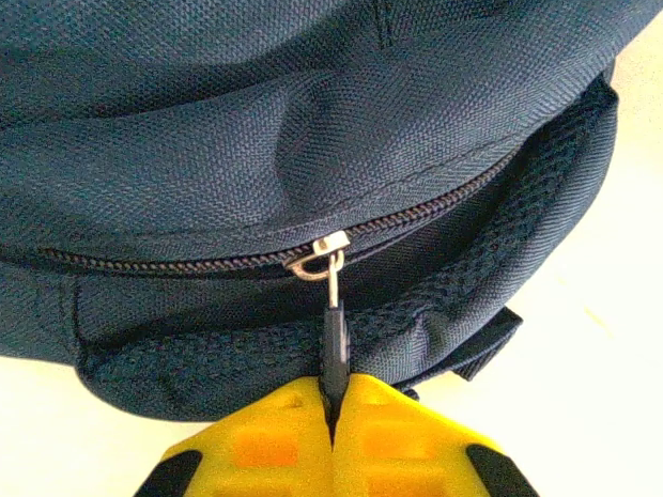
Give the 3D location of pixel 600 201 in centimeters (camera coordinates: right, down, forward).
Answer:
(10.8, -1.9, 16.8)

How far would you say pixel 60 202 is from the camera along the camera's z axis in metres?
0.070

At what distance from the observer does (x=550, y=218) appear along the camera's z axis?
0.099m

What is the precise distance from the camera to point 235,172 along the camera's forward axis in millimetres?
71

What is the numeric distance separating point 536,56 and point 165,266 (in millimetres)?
79

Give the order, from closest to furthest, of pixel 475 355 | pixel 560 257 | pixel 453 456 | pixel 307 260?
pixel 453 456 < pixel 307 260 < pixel 475 355 < pixel 560 257

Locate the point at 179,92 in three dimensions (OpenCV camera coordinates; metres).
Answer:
(-0.028, -0.028, 0.076)

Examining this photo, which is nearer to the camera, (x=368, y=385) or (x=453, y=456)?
(x=453, y=456)

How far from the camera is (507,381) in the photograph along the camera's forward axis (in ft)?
0.462

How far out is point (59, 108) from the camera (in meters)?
0.074

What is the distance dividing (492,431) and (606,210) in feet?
0.327

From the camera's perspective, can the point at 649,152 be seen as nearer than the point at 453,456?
No

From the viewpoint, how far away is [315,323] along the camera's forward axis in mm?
99

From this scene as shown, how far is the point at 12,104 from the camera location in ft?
0.241

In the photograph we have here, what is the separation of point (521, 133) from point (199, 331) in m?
0.083

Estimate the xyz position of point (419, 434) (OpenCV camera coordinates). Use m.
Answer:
(0.015, 0.031, 0.070)

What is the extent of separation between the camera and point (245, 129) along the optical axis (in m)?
0.071

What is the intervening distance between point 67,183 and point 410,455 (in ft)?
0.239

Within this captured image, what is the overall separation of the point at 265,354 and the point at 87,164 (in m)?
0.053

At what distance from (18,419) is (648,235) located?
0.226 meters

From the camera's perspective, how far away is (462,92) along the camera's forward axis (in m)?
0.073

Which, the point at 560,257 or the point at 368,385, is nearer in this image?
the point at 368,385

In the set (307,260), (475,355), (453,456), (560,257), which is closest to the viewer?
(453,456)
